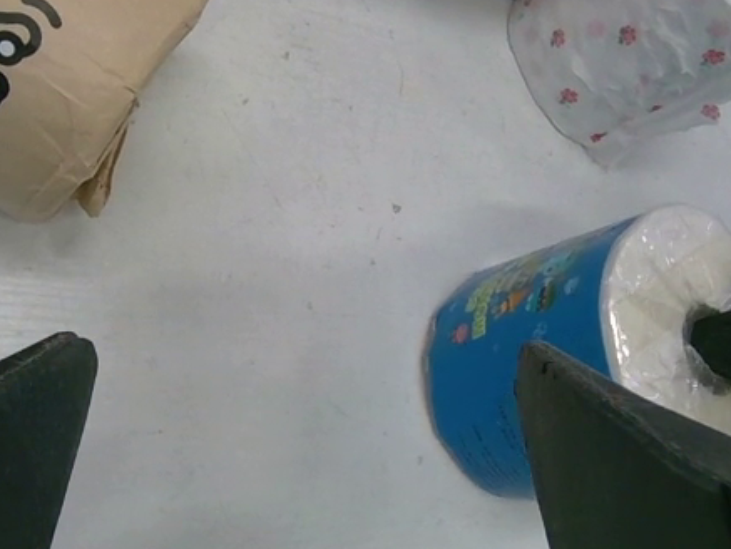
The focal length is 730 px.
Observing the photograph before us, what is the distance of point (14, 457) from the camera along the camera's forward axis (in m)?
0.11

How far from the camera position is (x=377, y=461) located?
0.31 metres

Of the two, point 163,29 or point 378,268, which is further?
point 378,268

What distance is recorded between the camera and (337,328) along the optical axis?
311mm

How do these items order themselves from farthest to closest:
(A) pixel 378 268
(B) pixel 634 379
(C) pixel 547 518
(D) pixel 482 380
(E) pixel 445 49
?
(E) pixel 445 49 > (A) pixel 378 268 > (D) pixel 482 380 > (B) pixel 634 379 > (C) pixel 547 518

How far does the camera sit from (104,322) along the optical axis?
0.26 metres

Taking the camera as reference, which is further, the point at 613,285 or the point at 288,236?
the point at 288,236

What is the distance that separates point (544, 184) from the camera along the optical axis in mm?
407

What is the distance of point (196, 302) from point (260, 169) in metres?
0.07

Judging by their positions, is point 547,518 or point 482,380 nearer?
point 547,518

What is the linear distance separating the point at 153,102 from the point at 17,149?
0.11 meters

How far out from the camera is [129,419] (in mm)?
254

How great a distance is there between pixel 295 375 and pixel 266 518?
5.6 centimetres

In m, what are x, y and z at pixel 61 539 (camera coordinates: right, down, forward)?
(-0.101, 0.088, 0.233)

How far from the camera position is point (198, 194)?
288mm

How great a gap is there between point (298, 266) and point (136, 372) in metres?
0.08

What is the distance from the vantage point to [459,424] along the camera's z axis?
1.022ft

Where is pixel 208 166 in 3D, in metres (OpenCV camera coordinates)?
(-0.065, -0.044, 0.294)

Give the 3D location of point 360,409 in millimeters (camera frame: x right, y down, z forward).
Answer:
(-2, 57, 309)

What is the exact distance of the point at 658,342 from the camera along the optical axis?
0.851ft

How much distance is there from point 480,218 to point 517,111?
76 mm

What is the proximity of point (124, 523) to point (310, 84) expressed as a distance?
0.20 metres

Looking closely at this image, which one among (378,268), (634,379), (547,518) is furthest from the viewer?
(378,268)
